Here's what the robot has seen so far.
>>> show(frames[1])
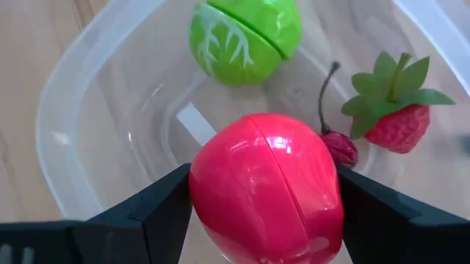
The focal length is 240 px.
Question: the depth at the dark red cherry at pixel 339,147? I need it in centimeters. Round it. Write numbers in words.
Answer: Twelve centimetres.

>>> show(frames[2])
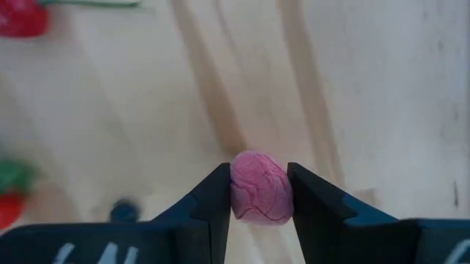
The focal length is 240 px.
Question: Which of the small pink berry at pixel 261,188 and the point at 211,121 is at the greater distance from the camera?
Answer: The point at 211,121.

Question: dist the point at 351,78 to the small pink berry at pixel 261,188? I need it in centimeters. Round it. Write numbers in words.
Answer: Six centimetres.

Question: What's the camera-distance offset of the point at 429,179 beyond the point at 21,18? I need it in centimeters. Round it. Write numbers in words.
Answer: Three centimetres.

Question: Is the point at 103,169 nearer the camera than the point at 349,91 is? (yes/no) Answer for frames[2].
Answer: No.

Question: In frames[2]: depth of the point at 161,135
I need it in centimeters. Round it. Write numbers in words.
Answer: Twelve centimetres.

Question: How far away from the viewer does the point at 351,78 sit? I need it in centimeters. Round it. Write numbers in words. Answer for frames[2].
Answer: Ten centimetres.

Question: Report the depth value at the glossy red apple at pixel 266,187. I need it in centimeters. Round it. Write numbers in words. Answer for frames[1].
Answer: Seven centimetres.

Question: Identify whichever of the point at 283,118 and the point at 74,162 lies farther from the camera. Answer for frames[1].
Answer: The point at 74,162.

